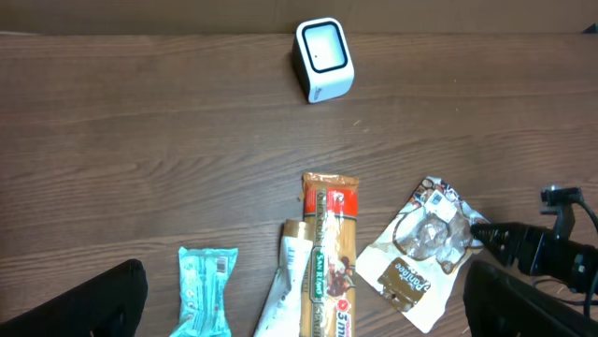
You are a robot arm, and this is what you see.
Scanning this photo from top to bottom, which of the packet at x=206, y=265 or the package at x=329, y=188 do you reach last?
A) the packet
B) the package

A

If the packet at x=206, y=265 is pushed straight away from the package, which way does the packet at x=206, y=265 slide in the image, right or left?
A) right
B) left

B

Would the horizontal pixel coordinate of the centre be smaller than that of the packet at x=206, y=265?
A) no
B) yes

A

Cropping away the upper part of the picture bit by bit, which of the packet at x=206, y=265 or the package is the last to remain?
A) the package
B) the packet

B

